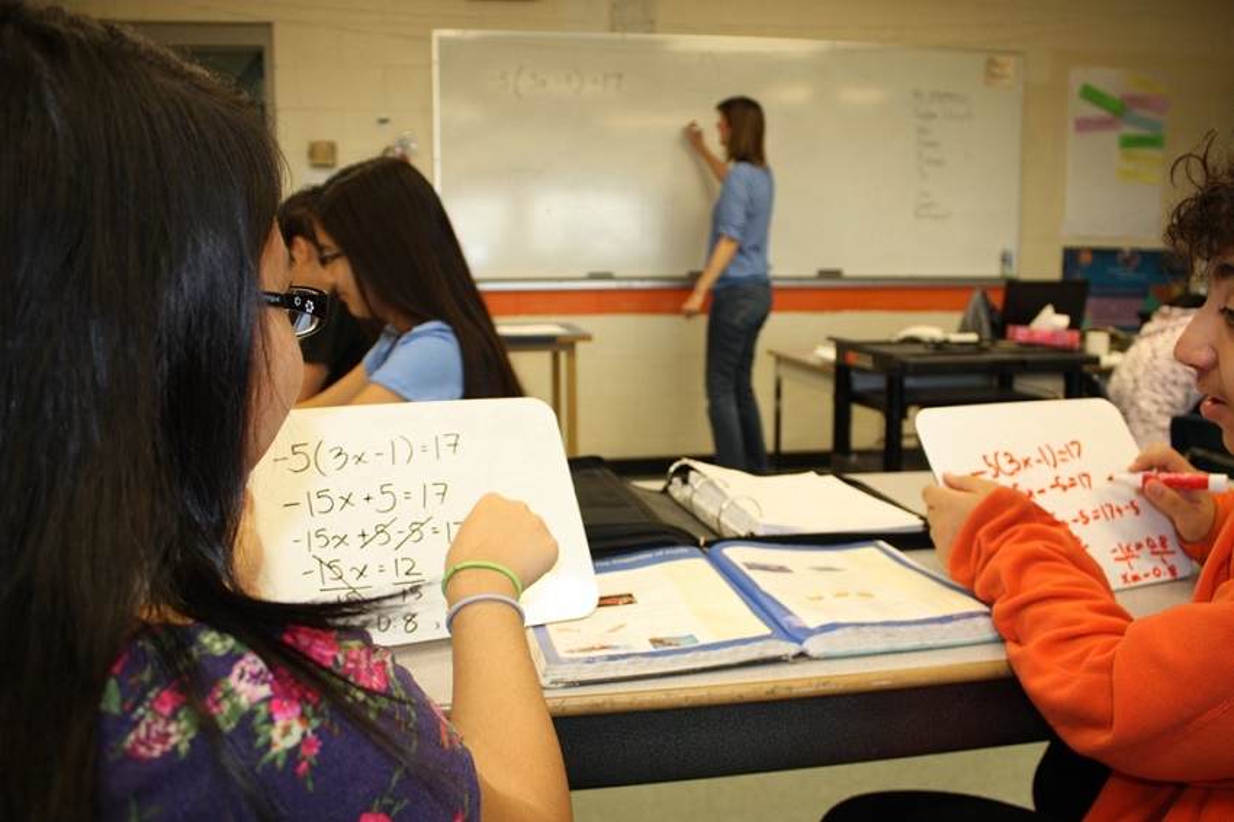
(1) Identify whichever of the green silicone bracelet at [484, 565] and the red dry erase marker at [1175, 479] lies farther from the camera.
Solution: the red dry erase marker
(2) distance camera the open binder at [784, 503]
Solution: 1.74 m
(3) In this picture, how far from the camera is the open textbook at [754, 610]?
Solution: 1.41 m
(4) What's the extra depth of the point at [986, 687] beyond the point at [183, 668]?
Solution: 0.44 m
